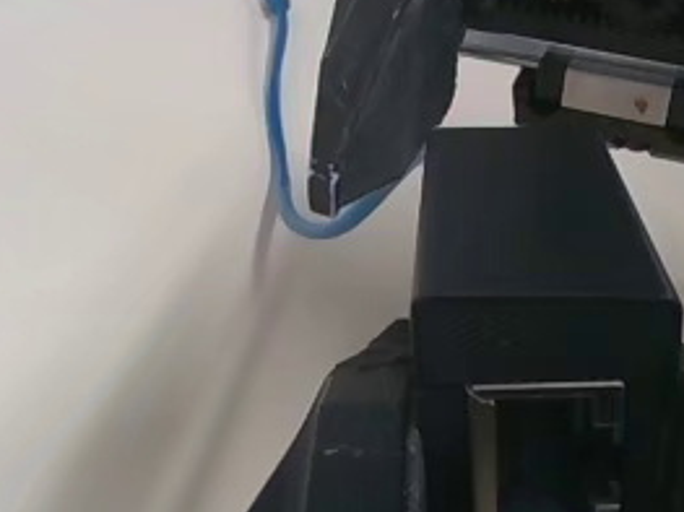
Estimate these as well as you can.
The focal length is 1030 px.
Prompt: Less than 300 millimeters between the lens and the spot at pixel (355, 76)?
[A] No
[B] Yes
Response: [B] Yes

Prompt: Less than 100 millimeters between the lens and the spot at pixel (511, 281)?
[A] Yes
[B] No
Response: [A] Yes

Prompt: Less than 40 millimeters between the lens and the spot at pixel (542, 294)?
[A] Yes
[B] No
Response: [B] No

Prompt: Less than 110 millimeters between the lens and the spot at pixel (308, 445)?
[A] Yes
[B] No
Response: [A] Yes

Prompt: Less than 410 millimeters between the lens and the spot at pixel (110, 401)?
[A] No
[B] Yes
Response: [B] Yes

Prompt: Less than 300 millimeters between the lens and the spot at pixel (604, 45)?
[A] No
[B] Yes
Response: [B] Yes

